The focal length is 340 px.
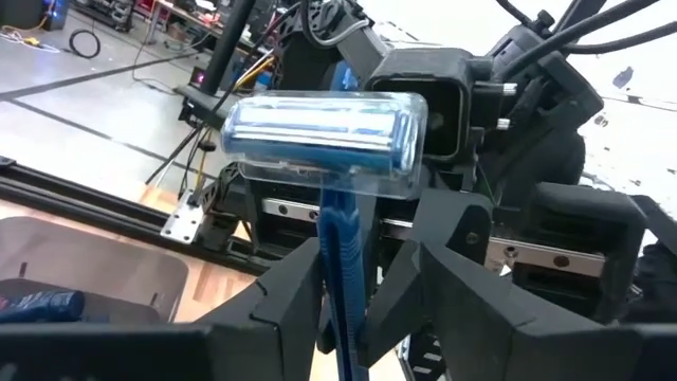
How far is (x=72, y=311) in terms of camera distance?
13.66 inches

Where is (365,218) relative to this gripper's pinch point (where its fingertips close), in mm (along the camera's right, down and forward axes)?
(1, -8, 43)

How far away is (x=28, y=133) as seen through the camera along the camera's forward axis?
2.099m

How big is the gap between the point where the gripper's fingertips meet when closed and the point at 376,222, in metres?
0.054

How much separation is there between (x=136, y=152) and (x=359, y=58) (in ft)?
8.807

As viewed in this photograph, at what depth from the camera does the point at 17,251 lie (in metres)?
0.386

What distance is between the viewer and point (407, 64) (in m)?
0.167

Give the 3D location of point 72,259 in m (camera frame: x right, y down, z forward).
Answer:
(-0.333, 0.082, 0.419)

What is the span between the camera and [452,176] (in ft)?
0.581

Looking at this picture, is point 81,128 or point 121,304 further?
point 81,128

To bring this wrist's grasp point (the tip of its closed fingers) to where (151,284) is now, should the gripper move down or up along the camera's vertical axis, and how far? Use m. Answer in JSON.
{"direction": "down", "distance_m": 0.101}

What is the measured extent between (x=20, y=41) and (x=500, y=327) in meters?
4.619

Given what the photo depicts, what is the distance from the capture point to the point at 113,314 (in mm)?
405

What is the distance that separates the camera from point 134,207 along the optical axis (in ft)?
1.924

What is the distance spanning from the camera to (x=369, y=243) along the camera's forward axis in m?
0.149

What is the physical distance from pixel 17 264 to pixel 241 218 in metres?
0.280

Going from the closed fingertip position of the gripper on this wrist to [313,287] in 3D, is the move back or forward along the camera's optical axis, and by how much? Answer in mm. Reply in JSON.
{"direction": "back", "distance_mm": 23}

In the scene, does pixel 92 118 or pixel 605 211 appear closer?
pixel 605 211

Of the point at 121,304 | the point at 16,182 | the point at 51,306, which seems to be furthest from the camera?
the point at 16,182

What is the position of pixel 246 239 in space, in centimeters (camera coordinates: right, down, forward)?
(-18.2, 8.9, 66.1)

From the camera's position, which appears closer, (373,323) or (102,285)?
(373,323)

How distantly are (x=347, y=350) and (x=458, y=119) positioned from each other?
0.113 meters

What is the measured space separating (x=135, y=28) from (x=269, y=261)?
15.009ft

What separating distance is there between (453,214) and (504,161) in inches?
4.24

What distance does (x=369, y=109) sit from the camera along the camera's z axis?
0.253 feet

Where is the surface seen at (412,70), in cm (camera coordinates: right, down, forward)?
(3.3, -5.8, 16.1)

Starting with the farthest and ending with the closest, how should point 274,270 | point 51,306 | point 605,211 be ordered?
1. point 51,306
2. point 605,211
3. point 274,270
